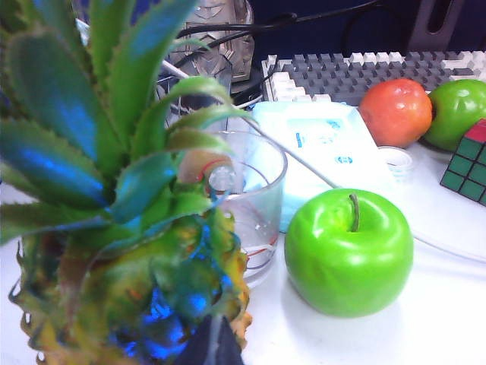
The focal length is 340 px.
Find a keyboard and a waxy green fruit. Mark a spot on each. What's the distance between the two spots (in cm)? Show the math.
Keyboard: at (326, 76), depth ≈ 46.1 cm
Waxy green fruit: at (348, 273), depth ≈ 19.0 cm
Gap in the image plane ≈ 19.8 cm
Depth gap = 46.1 - 19.0 = 27.1 cm
Straight-line distance = √(gap in the image plane² + depth gap²) = √(19.8² + 27.1²) = 33.6 cm
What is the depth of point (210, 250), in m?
0.13
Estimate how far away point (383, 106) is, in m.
0.36
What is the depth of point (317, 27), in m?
0.51
